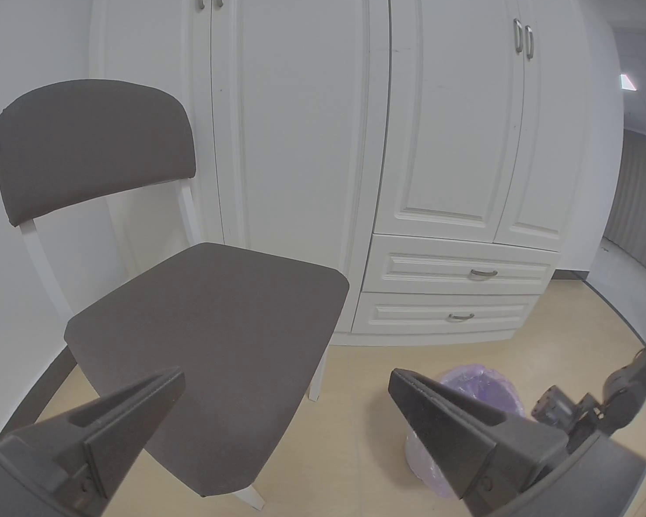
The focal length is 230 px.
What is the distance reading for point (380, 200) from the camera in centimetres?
55.9

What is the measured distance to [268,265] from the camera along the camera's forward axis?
42.2 centimetres

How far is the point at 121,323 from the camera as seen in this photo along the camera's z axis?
0.237 m

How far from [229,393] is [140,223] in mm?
613

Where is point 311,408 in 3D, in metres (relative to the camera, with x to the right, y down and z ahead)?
(-0.021, 0.437, 0.589)

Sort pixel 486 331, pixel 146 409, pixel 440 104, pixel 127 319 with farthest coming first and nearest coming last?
pixel 486 331 → pixel 440 104 → pixel 127 319 → pixel 146 409

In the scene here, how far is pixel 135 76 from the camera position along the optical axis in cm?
34.9

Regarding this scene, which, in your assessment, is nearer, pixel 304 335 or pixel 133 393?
pixel 133 393

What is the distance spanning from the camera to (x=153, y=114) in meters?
0.314

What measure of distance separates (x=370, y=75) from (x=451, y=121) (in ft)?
0.724

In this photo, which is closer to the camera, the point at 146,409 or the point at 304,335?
the point at 146,409

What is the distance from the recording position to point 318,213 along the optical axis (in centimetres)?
56.9

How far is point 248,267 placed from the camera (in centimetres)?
40.9

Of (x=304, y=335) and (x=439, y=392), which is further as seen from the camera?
(x=304, y=335)

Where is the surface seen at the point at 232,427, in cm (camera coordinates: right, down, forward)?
(-7.6, 15.3, 16.3)

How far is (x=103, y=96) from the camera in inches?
8.35

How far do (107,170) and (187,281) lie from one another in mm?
240

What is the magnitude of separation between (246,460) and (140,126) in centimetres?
51.6

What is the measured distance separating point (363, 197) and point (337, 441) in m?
0.638

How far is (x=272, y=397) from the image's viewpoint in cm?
19.8

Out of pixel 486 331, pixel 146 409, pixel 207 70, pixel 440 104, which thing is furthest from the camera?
pixel 486 331

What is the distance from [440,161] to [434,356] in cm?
68.2

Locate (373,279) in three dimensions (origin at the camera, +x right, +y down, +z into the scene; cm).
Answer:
(15.0, 6.1, 66.9)
